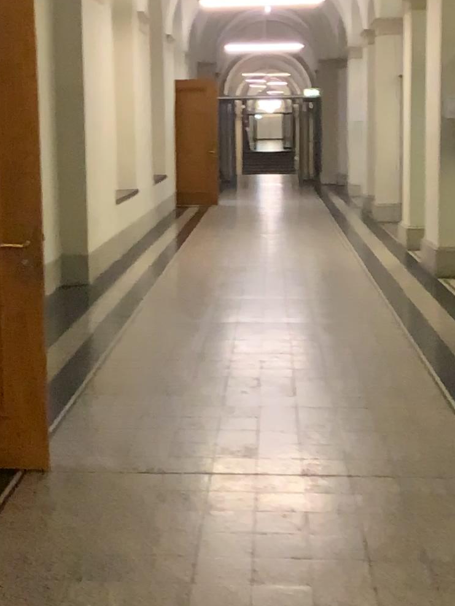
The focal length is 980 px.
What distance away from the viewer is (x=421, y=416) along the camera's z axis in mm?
4961

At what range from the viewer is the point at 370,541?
11.9ft

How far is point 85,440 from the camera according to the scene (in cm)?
476

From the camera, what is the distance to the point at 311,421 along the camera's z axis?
16.2 ft

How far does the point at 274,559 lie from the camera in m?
3.48

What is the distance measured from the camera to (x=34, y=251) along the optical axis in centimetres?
425

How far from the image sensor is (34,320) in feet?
14.0
